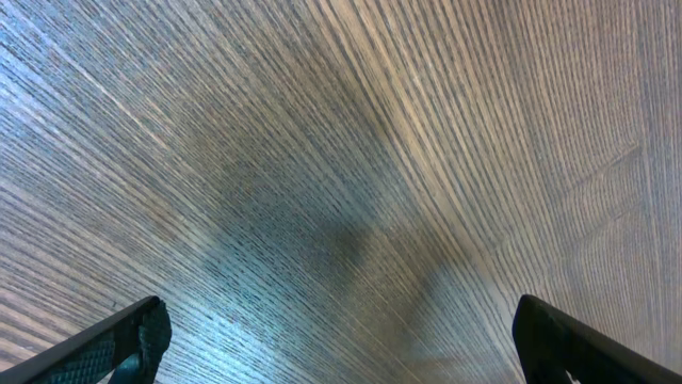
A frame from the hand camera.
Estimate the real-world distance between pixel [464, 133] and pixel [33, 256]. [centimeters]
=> 14.0cm
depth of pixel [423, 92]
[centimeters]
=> 11.2cm
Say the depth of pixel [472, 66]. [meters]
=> 0.113m
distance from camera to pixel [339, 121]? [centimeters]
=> 10.8cm
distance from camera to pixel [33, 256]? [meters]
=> 0.098m
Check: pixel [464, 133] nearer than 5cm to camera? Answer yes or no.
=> no
